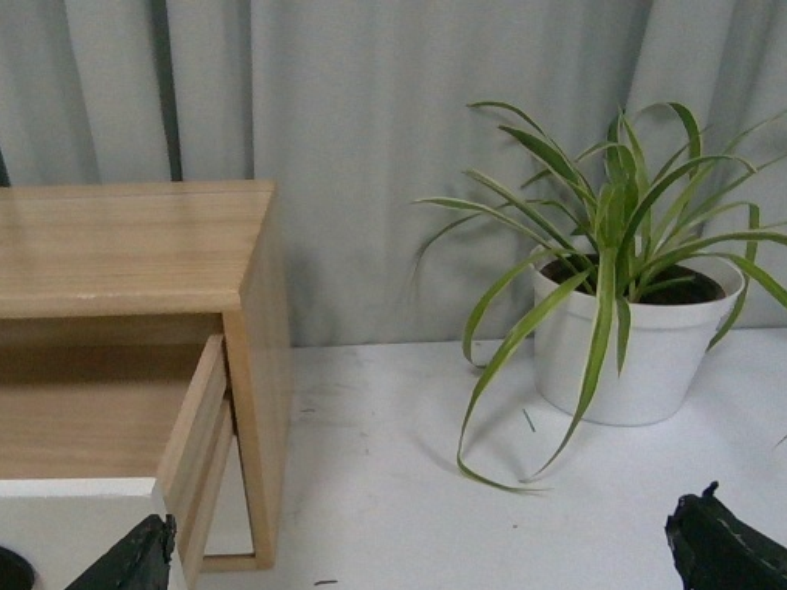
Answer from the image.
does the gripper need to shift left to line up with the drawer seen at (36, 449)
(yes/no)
yes
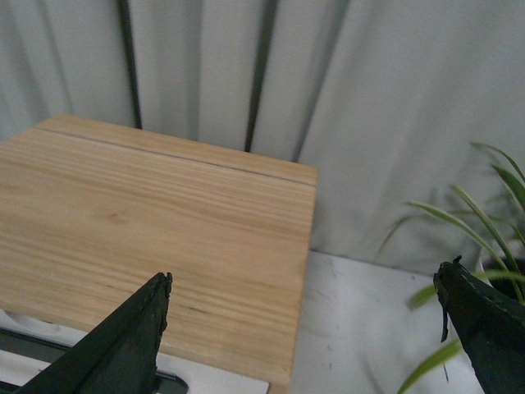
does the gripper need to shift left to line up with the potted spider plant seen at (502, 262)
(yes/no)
no
